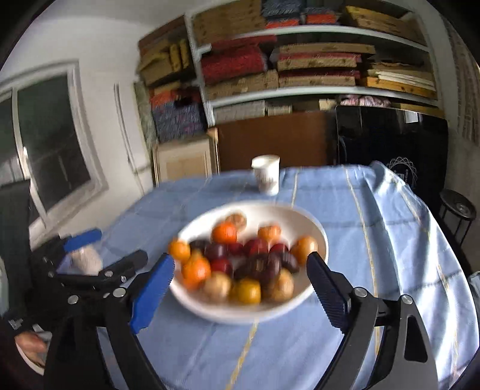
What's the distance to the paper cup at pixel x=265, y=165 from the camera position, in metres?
Roughly 0.457 m
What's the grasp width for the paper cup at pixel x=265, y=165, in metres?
Roughly 0.063 m
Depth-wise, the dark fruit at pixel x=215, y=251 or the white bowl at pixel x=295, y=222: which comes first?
The dark fruit
